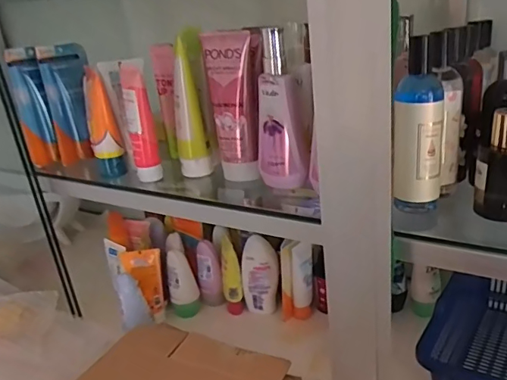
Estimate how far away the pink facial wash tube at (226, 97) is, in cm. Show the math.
Edges: (227, 31), (247, 182)
Real span ~ 16.7 cm
Apparent span = sqrt((247 - 227)**2 + (182 - 31)**2) = 152 px
Focal length ~ 480 px
Distance from the camera = focal length * real span / apparent span = 480 * 16.7 / 152 = 52.7 cm
